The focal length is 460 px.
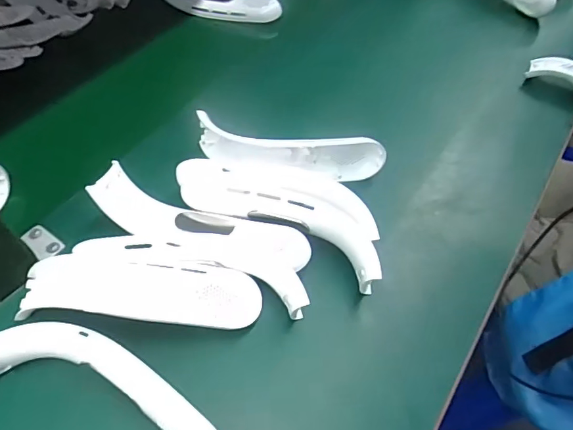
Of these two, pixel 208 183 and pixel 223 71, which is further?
pixel 223 71

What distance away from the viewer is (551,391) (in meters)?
0.686

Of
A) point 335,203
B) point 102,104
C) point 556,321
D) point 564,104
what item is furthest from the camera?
point 556,321

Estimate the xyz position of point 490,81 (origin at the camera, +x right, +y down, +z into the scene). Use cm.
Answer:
(27.9, -18.3, 64.2)

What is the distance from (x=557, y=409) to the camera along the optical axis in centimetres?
69.2

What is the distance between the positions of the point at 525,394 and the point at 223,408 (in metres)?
0.562

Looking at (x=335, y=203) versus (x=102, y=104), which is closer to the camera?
(x=335, y=203)

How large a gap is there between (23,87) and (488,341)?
0.808m

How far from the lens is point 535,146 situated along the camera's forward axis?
1.804 ft

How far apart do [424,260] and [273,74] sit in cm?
33.0

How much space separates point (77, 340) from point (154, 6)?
516mm

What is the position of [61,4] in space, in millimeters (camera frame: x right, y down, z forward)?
(-325, -304, 654)

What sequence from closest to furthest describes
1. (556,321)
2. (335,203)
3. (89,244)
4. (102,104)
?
(89,244) → (335,203) → (102,104) → (556,321)

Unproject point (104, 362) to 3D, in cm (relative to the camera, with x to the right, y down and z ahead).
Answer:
(-13.0, 10.5, 32.5)

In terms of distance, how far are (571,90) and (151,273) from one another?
57.1 centimetres

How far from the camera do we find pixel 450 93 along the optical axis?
0.613 meters

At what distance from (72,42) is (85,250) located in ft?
1.216

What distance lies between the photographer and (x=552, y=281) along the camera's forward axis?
0.697 m

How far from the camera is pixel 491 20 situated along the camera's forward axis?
75.1cm

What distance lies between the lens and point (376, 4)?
74.6cm

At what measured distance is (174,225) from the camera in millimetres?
422

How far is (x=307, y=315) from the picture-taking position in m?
0.401

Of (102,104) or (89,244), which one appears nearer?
(89,244)
